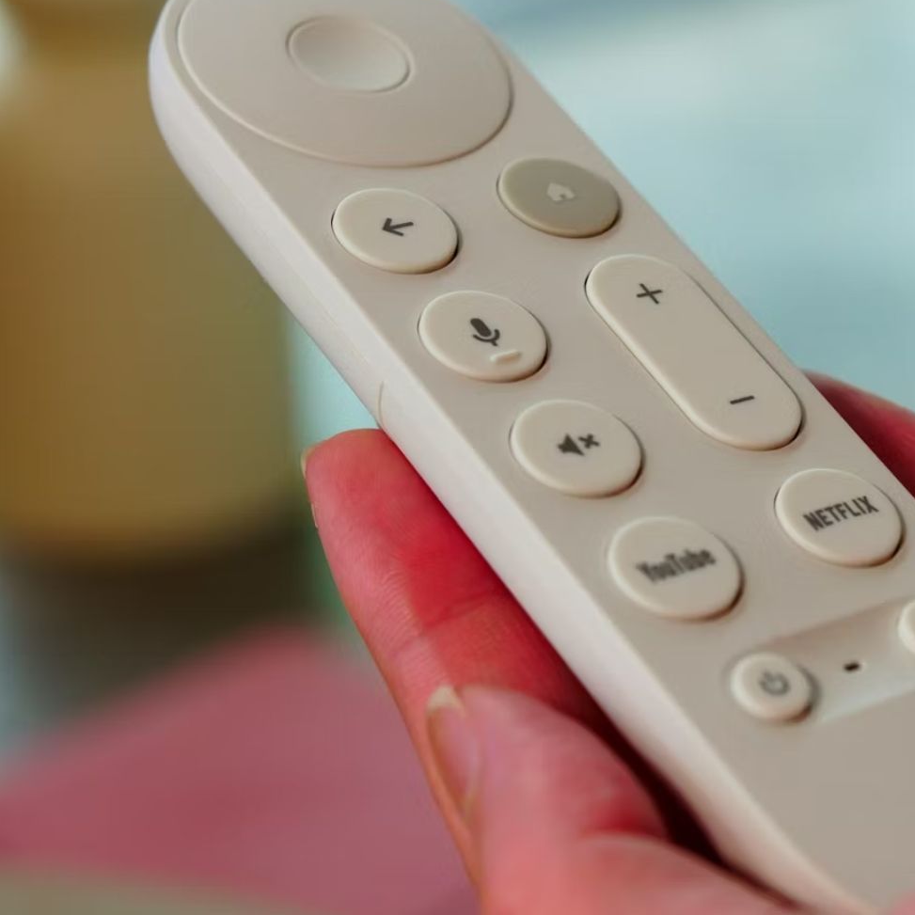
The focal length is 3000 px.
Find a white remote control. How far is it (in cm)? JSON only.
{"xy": [636, 451], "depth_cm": 32.3}
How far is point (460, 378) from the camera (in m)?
0.323
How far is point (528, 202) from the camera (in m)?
0.348
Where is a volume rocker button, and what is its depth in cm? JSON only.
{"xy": [695, 352], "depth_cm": 33.7}
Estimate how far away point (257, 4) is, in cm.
35.3
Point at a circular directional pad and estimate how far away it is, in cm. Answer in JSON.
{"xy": [343, 64], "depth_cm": 35.4}
